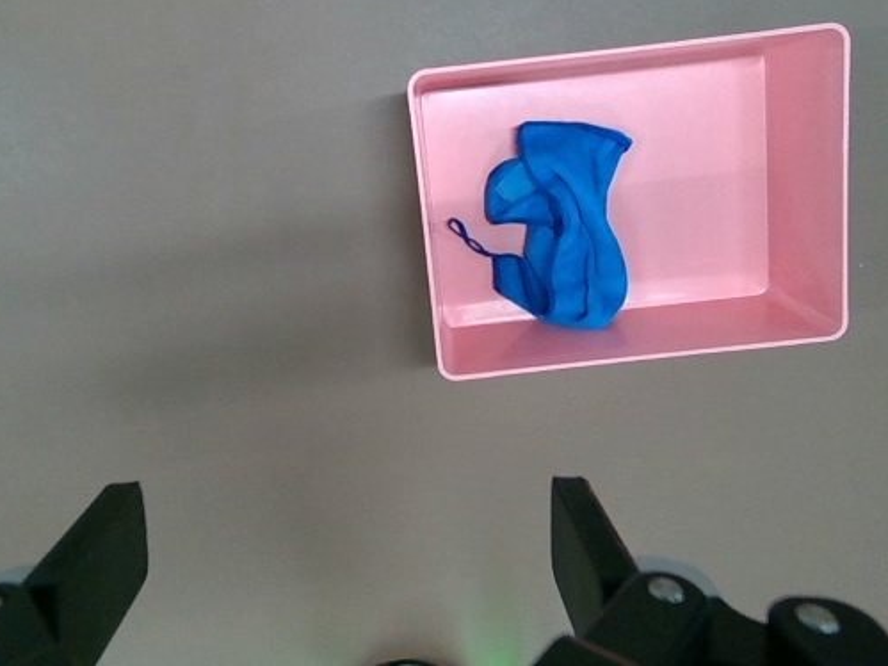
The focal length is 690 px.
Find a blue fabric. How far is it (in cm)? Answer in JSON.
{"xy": [570, 275], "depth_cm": 58.8}
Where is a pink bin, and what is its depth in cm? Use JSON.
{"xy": [728, 211], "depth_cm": 61.2}
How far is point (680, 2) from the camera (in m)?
0.580
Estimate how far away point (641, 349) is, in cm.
55.8
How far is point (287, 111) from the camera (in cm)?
60.4
